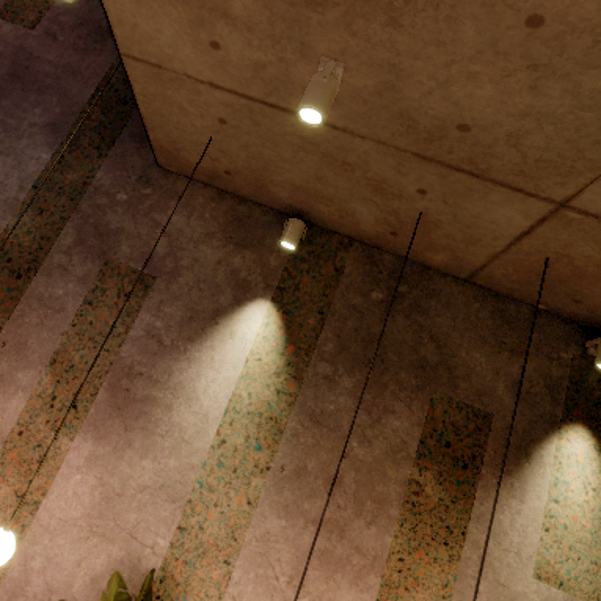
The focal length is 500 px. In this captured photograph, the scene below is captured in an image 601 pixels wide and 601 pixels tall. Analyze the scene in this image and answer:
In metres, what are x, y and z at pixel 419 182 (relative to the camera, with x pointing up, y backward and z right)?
(0.81, -3.40, 0.79)

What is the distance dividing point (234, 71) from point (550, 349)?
11.2 feet

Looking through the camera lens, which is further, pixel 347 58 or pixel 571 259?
pixel 571 259

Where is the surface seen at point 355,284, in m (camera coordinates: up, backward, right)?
(0.16, -4.48, 0.47)

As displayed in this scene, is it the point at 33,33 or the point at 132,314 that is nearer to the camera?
the point at 132,314

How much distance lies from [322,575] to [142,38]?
3.90 meters

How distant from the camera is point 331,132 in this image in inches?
126

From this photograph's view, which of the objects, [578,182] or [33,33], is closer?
[578,182]

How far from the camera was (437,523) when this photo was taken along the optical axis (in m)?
4.05

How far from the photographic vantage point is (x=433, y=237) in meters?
4.04

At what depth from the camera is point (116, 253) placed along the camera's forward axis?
4.35 meters

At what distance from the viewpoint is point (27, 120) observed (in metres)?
4.62

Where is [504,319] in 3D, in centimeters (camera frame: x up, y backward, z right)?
(-13, -452, 172)

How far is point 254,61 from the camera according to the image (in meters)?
2.81

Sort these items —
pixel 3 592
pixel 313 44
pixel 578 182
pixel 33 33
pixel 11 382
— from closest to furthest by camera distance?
pixel 313 44 → pixel 578 182 → pixel 3 592 → pixel 11 382 → pixel 33 33

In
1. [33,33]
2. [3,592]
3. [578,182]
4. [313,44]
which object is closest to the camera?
[313,44]

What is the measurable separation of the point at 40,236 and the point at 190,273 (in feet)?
4.70

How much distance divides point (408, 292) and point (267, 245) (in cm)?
131

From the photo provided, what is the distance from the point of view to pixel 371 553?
3.95 meters

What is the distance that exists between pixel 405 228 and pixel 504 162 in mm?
1192

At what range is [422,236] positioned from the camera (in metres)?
4.07

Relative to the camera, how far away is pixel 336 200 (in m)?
4.01

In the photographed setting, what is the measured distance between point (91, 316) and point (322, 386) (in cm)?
203
